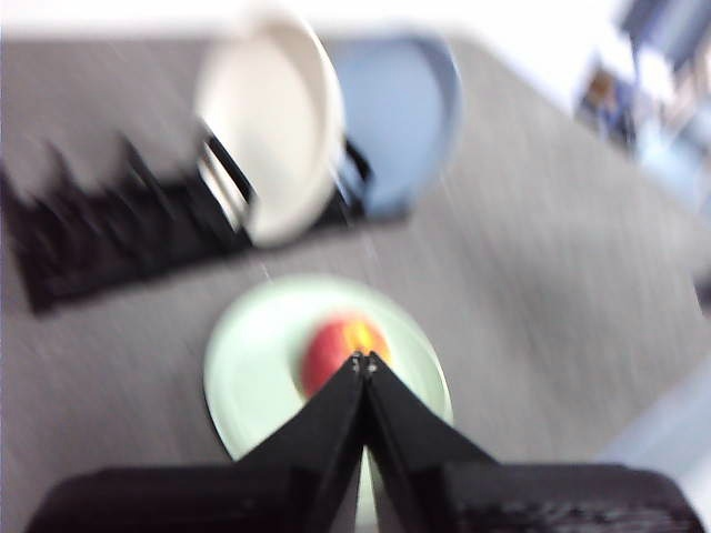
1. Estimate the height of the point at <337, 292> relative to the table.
roughly 19 millimetres
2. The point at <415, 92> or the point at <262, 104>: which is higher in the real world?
the point at <415, 92>
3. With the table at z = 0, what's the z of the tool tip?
roughly 270 millimetres
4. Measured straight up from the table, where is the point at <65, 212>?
roughly 24 millimetres
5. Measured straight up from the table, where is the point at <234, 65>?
roughly 119 millimetres
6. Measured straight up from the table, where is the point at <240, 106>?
roughly 86 millimetres
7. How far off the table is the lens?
roughly 382 millimetres
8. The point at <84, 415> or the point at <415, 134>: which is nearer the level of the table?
the point at <84, 415>
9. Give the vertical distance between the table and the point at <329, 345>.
roughly 67 millimetres
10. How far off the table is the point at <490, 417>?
roughly 0 millimetres
